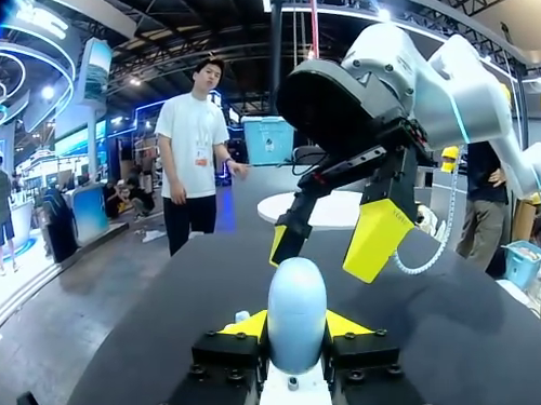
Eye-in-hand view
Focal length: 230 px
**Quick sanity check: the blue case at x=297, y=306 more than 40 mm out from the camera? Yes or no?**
Yes

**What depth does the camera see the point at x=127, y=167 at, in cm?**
It's roughly 499.1 cm from the lens.

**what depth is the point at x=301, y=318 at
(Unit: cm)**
That's 8.0 cm.

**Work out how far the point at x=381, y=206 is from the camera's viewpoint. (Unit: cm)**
10.1 cm from the camera.

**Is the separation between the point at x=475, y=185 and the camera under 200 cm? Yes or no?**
Yes

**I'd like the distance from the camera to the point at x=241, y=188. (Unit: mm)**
Estimated at 1349 mm.

